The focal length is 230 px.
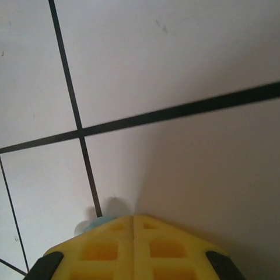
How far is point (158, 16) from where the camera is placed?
0.236 feet

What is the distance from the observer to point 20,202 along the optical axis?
0.158 m

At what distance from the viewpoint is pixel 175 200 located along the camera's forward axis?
8.1 centimetres

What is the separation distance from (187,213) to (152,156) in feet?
0.075

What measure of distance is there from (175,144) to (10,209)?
154 mm

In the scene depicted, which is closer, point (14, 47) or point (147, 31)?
point (147, 31)

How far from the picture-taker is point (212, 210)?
73mm

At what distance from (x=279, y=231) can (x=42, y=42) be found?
0.120m

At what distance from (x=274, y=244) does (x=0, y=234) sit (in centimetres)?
21.4

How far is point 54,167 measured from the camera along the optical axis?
0.402ft

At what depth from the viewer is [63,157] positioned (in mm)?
116

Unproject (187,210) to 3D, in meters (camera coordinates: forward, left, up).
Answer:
(0.079, -0.016, -0.024)

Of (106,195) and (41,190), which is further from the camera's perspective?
(41,190)

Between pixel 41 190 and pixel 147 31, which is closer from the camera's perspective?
pixel 147 31

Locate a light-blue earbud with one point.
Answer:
[95, 223]

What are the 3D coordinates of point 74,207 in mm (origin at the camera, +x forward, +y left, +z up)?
(118, 34, -35)

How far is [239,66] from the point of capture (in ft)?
0.201

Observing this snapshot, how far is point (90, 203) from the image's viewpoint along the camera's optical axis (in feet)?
0.360
